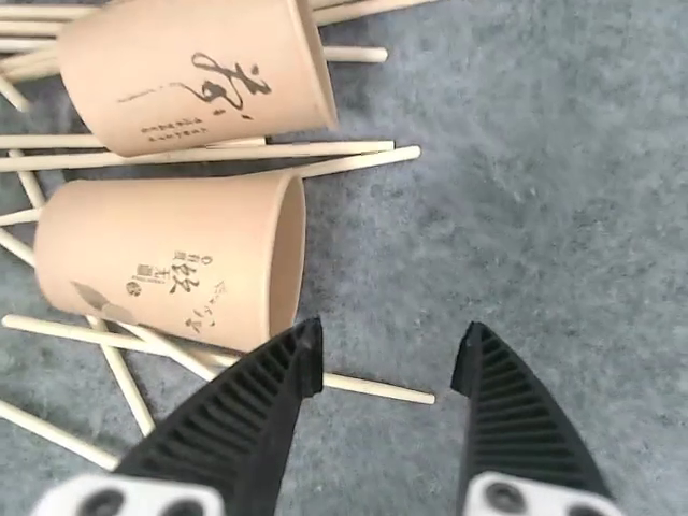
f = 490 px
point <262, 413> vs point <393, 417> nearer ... Point <262, 413>
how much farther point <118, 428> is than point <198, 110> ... 54 mm
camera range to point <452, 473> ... 228 mm
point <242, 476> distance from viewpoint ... 81 mm
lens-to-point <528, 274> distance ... 228 mm
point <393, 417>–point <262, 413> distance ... 144 mm
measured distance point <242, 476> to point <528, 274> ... 182 mm
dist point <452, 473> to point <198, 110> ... 193 mm
